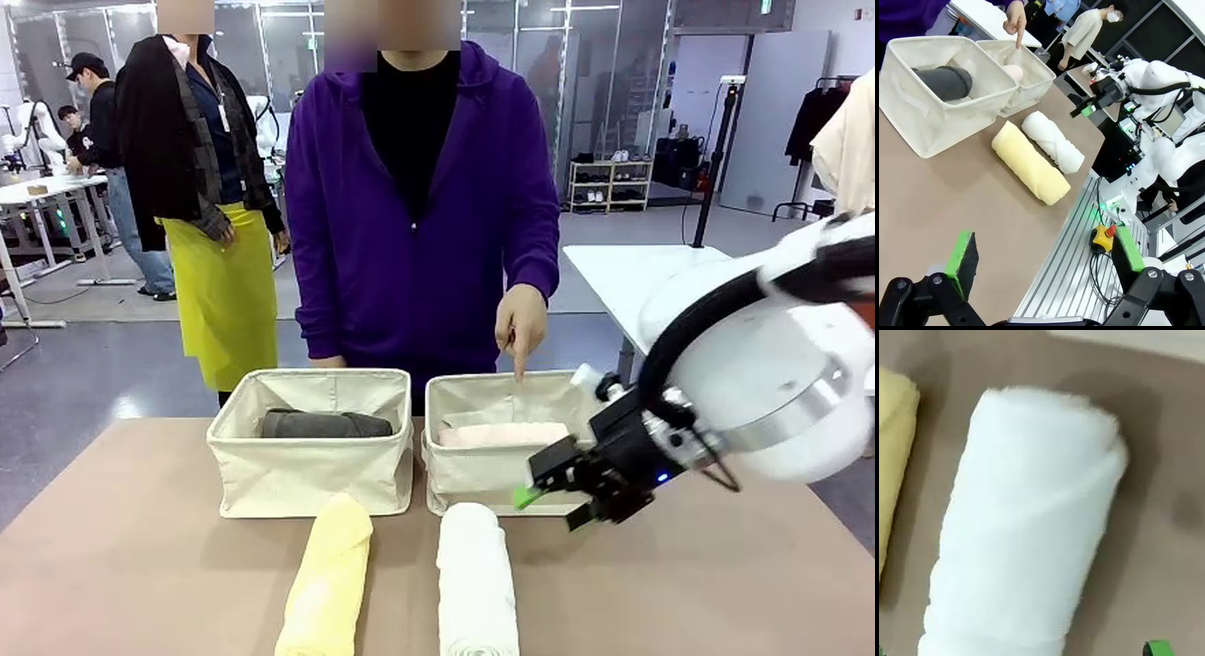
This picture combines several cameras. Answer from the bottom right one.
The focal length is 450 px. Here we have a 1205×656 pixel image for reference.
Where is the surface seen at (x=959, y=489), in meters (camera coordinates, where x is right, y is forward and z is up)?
(-0.043, 0.233, 0.002)

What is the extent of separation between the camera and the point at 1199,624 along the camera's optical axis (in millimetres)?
228

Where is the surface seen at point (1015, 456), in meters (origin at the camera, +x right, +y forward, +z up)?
(-0.013, 0.215, 0.018)

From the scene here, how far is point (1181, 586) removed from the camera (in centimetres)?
23.6

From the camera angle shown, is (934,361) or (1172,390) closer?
(1172,390)

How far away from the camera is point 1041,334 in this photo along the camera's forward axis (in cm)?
29.6

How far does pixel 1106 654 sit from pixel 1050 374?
181 mm

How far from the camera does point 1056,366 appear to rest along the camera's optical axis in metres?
0.288

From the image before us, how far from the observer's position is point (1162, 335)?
0.224m

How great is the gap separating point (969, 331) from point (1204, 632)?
27.0 centimetres

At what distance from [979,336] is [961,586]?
0.196 m

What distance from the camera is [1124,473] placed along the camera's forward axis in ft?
0.846

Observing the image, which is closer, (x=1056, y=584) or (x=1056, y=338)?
(x=1056, y=584)

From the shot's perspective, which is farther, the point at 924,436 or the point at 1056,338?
the point at 924,436

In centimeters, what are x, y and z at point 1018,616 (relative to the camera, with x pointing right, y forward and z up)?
(-1.2, 22.5, -6.3)

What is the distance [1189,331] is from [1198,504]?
9.1 centimetres

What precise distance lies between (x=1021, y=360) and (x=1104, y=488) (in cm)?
12.8

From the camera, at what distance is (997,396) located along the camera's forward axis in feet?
0.735

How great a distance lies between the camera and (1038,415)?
0.215 metres

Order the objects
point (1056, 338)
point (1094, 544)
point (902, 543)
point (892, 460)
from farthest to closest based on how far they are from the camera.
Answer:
point (902, 543), point (892, 460), point (1056, 338), point (1094, 544)

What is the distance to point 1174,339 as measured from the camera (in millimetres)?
224

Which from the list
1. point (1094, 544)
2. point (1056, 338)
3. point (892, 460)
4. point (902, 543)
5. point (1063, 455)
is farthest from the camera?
point (902, 543)

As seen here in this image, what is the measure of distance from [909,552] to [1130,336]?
23.9 centimetres
